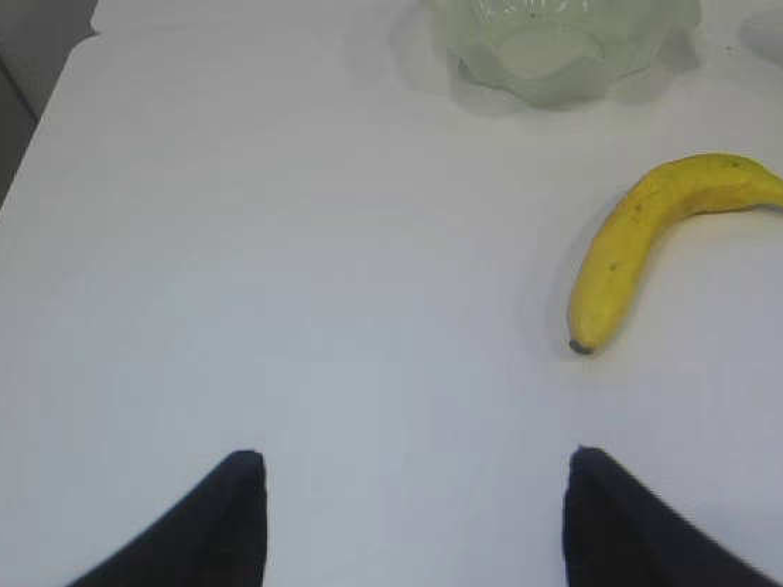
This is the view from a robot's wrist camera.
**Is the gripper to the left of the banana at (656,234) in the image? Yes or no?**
Yes.

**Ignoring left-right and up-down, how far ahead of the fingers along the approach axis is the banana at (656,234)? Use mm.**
Approx. 312 mm.

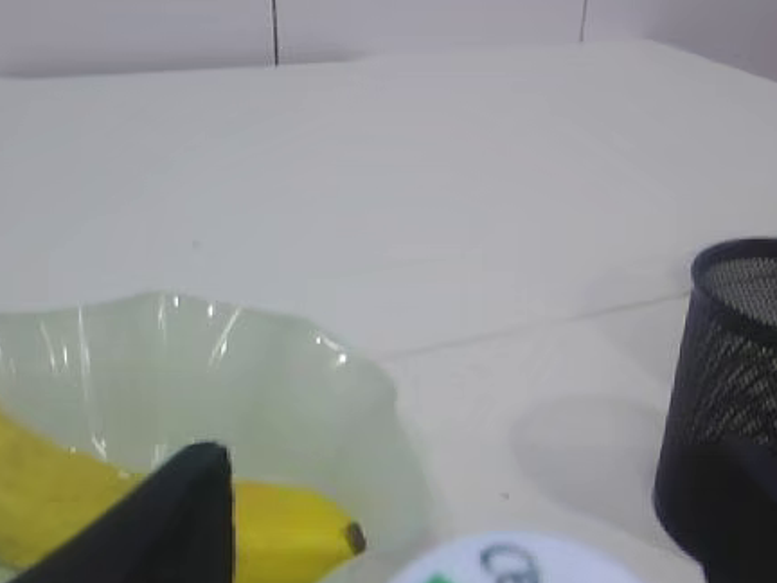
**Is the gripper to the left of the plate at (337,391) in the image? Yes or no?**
No.

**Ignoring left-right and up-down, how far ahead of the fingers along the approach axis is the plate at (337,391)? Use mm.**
Approx. 206 mm.

